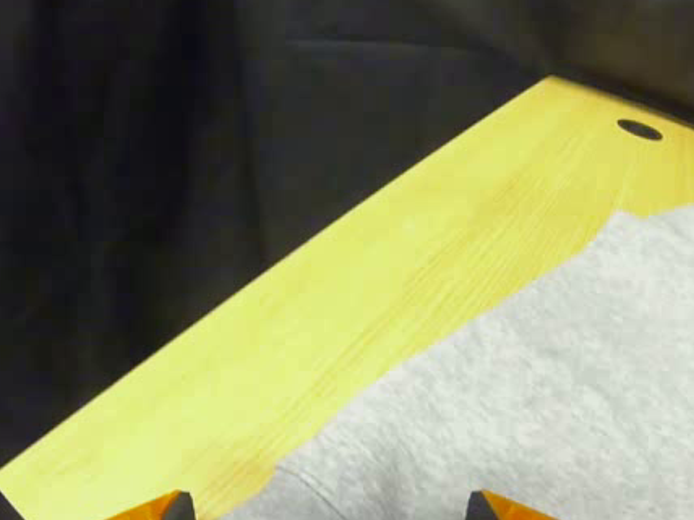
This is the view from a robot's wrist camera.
I need to know if the spot at (104, 94) is closer than 0.34 metres to the camera.
a. Yes
b. No
Answer: b.
From this vantage point, how far off is the spot at (164, 213)?
a. 0.586 metres
b. 1.082 metres
Answer: a.
From the spot at (289, 88), how far is the spot at (359, 248)?
a. 0.461 metres
b. 0.829 metres
Answer: a.
